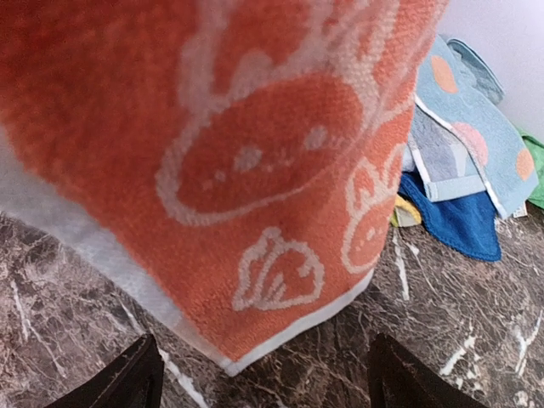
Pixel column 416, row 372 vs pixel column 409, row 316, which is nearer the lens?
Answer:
pixel column 416, row 372
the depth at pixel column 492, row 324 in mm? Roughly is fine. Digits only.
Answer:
151
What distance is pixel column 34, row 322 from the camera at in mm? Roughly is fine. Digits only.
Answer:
132
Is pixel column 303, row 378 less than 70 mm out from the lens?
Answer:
no
